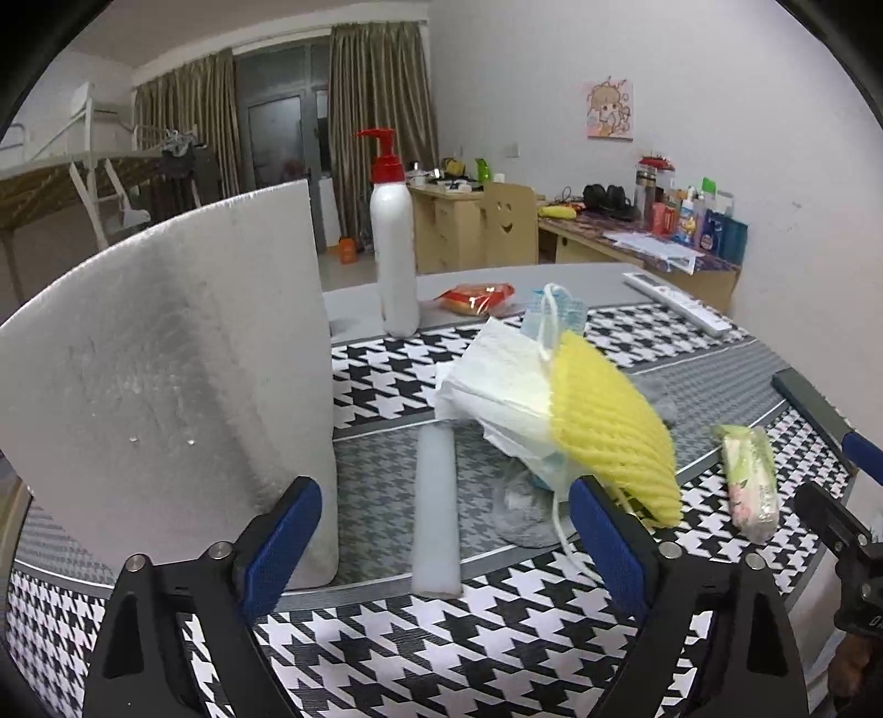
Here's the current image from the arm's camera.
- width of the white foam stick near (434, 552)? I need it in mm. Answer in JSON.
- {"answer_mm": 22}
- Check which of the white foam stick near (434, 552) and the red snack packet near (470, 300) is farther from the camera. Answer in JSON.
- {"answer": "red snack packet"}
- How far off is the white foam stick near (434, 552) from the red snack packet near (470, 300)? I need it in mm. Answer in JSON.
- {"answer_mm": 269}
